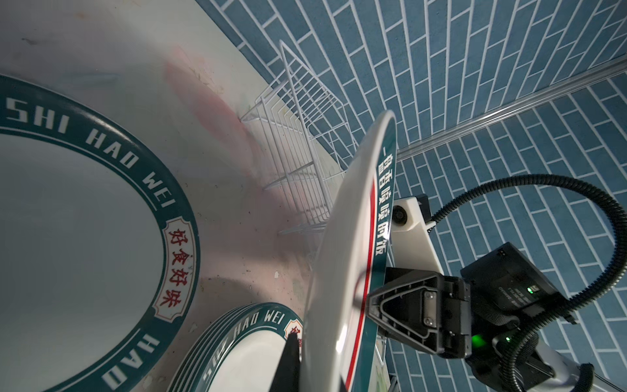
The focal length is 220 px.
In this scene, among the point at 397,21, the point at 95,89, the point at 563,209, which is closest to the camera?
the point at 95,89

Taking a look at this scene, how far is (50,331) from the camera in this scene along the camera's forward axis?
0.12 metres

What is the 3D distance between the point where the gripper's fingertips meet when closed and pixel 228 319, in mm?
137

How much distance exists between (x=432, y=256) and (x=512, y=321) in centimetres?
8.8

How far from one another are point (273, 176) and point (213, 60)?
19.5cm

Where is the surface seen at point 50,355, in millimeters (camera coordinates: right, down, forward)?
(-137, 71, 117)

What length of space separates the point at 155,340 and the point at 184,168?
169 millimetres

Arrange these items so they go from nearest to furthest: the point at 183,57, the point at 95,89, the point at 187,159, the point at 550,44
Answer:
the point at 95,89
the point at 187,159
the point at 183,57
the point at 550,44

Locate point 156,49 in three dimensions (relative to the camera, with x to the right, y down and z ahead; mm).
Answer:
(-177, -184, 263)

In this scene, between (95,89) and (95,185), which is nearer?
(95,185)

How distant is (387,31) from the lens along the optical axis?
0.47 meters

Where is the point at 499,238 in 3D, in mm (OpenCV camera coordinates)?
(611, 72, 688)

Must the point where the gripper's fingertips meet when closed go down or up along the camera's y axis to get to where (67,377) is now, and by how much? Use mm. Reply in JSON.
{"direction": "down", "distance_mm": 31}

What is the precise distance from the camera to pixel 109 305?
0.474 ft

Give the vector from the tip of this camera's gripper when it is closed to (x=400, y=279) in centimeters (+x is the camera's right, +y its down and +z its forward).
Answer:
(8.0, 0.0, 8.9)

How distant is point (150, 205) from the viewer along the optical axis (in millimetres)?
179

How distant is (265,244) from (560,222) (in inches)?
33.38

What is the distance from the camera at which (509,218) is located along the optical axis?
2.252ft

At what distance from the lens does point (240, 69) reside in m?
0.41

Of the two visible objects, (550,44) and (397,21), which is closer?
(397,21)

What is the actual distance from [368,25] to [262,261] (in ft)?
1.59

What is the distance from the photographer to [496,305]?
0.21m

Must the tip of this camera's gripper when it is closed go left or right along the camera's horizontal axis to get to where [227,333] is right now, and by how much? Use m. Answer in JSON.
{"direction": "left", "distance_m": 0.066}

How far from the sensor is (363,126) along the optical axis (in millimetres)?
731

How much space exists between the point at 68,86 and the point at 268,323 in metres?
0.27

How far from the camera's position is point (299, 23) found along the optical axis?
430 mm

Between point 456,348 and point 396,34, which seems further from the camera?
point 396,34
